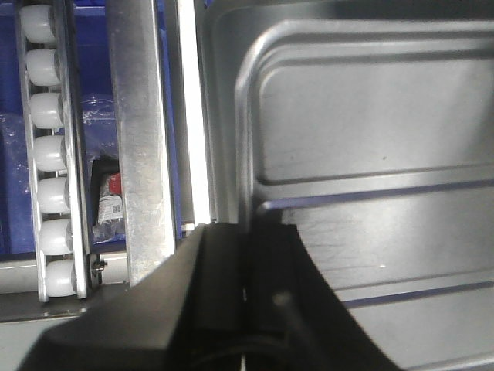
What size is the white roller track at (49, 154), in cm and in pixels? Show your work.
Physical size ≈ 3.0 cm
Edge pixels: (48, 136), (51, 171)
Apparent size = √((51 − 48)² + (171 − 136)²) = 35 px
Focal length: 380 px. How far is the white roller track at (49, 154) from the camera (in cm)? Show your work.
Depth = focal length × physical size / apparent size = 380 × 3.0 / 35 = 32.6 cm
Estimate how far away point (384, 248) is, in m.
0.137
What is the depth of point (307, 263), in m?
0.092
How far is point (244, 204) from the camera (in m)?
0.116
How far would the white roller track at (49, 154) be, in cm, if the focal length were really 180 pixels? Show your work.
Depth = focal length × physical size / apparent size = 180 × 3.0 / 35 = 15.4 cm
